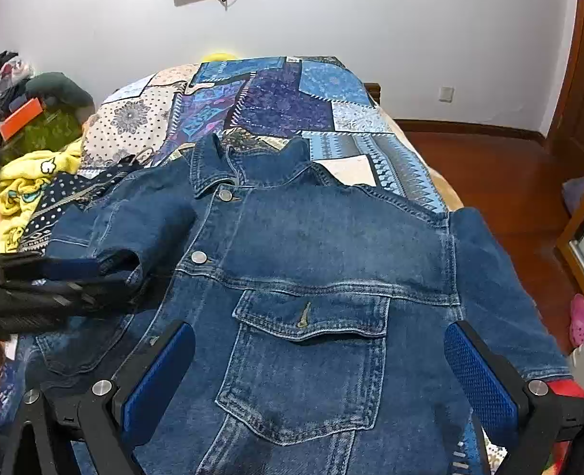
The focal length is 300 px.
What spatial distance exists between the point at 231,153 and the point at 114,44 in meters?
1.52

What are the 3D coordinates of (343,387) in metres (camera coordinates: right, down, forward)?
(0.036, 0.110, 0.195)

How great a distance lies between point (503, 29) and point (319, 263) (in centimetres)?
183.2

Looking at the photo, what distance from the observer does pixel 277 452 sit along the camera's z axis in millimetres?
135

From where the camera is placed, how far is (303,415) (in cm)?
17.4

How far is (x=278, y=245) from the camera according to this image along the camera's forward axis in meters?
0.31

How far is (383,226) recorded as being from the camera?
11.85 inches

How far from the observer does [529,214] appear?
1035mm

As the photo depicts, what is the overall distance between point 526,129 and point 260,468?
2.32 meters

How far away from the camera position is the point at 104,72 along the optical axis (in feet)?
4.15

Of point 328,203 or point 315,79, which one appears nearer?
point 328,203

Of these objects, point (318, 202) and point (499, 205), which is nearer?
point (318, 202)

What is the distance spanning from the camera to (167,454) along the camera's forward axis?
127 millimetres

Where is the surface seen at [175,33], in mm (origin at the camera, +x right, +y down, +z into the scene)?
(-631, -1049, 1181)

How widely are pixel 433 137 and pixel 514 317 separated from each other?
1.58 meters

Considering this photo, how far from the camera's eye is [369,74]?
4.526 feet

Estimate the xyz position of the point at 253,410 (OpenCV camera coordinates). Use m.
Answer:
(-0.028, 0.115, 0.173)

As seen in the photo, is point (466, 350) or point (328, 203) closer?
point (466, 350)

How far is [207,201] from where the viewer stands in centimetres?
36.7

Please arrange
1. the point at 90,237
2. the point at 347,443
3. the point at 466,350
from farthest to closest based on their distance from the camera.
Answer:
the point at 90,237
the point at 347,443
the point at 466,350

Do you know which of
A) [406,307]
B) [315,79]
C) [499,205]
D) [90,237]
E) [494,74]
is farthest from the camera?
[494,74]

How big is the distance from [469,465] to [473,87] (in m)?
1.88

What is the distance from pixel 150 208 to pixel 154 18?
57.54 inches
